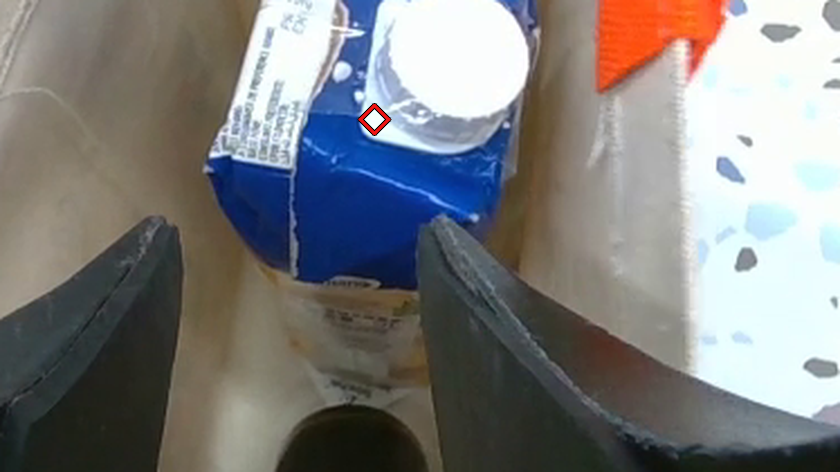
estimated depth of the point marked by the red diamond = 7.1 inches
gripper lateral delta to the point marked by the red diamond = 0.6 inches to the right
